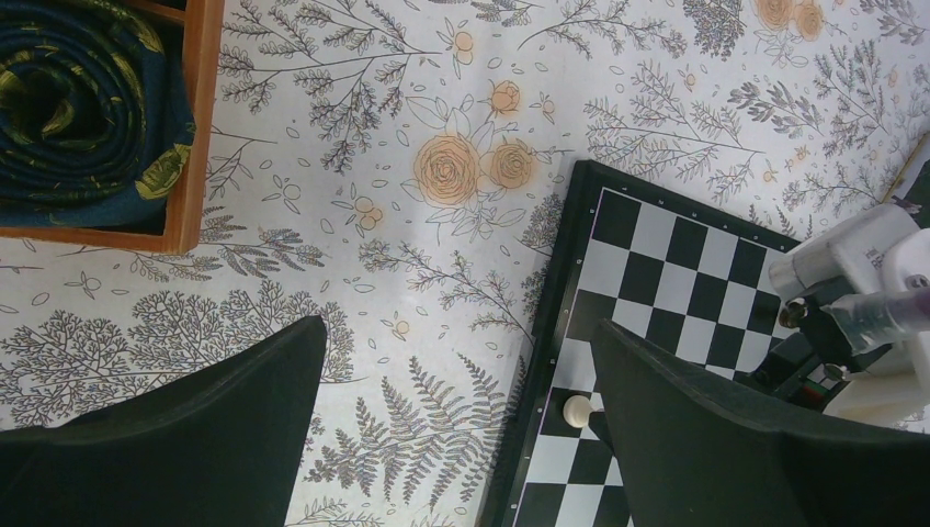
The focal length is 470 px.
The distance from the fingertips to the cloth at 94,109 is 16.2 cm.
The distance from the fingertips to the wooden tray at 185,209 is 11.9 cm.
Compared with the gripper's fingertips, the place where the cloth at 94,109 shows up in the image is higher.
